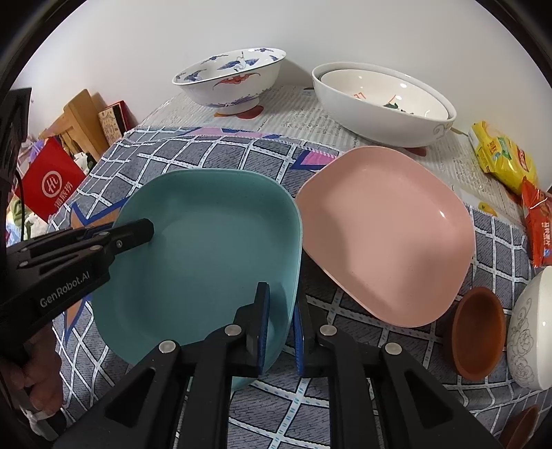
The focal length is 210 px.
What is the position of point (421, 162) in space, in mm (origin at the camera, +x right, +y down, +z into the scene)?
(174, -90, 209)

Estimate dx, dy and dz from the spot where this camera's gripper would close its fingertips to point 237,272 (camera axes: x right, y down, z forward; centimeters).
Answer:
(-3.1, -1.1, 1.2)

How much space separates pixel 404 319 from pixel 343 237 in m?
0.08

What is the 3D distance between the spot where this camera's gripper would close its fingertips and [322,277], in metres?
0.04

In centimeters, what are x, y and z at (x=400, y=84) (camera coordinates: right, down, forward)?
(19.1, -24.1, 23.4)

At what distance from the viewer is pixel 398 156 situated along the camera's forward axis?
0.17 meters

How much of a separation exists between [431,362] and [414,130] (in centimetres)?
20.9

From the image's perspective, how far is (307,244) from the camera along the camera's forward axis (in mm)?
144

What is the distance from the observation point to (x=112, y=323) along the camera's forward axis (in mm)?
105

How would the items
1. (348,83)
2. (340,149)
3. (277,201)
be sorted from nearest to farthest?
(277,201)
(340,149)
(348,83)

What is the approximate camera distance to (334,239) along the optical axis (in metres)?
0.16

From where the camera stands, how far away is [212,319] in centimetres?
12.9

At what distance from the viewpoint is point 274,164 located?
0.20 m

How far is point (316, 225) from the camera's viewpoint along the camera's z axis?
15.9cm

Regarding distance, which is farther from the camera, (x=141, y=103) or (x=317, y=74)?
(x=141, y=103)

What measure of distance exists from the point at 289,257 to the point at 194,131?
237 millimetres

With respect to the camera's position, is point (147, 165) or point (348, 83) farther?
point (348, 83)

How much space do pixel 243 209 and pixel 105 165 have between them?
31.8 centimetres

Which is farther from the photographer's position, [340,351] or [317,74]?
[317,74]

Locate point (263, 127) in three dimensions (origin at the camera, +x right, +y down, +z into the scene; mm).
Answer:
(-23, -142, 255)

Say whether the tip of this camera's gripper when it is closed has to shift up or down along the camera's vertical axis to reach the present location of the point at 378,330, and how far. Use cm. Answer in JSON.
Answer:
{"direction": "down", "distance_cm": 3.0}

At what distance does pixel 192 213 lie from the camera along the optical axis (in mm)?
159

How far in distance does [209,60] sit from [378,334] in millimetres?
465

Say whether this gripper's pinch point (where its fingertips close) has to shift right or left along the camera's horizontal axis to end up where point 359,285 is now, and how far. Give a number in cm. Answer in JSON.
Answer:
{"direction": "right", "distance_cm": 5.5}

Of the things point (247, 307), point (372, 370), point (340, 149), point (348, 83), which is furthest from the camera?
point (348, 83)

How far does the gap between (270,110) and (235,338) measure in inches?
12.23

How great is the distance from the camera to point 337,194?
0.17 meters
